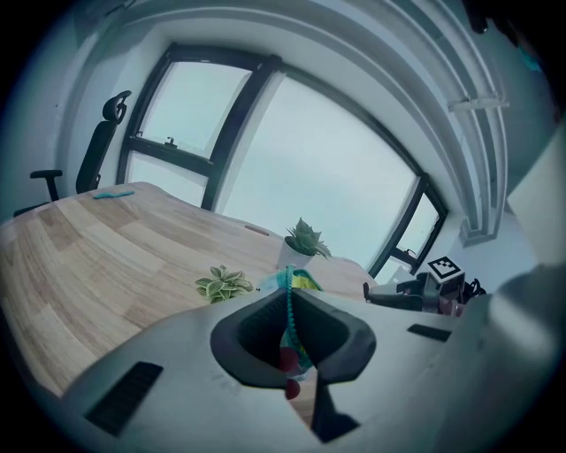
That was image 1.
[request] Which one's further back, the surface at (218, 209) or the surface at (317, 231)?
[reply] the surface at (317, 231)
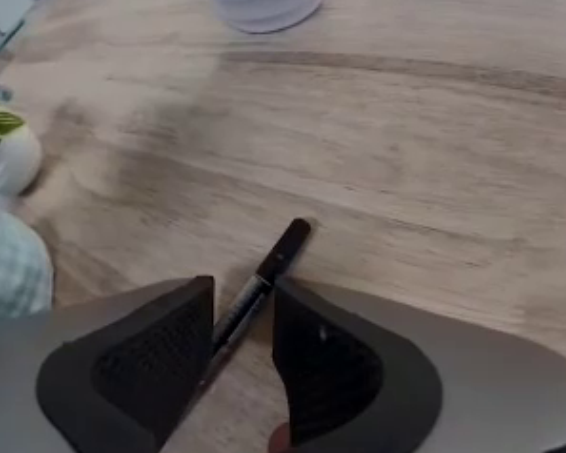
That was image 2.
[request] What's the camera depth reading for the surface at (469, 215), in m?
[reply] 0.108 m
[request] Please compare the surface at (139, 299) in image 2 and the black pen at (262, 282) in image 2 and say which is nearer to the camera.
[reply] the surface at (139, 299) in image 2
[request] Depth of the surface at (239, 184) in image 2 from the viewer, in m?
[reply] 0.136 m
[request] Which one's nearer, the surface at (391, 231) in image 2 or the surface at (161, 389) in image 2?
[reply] the surface at (161, 389) in image 2
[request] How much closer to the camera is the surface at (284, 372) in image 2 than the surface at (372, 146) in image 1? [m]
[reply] 0.759 m
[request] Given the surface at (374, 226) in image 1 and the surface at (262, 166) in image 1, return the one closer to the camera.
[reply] the surface at (262, 166) in image 1
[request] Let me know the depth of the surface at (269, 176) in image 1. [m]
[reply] 0.884 m
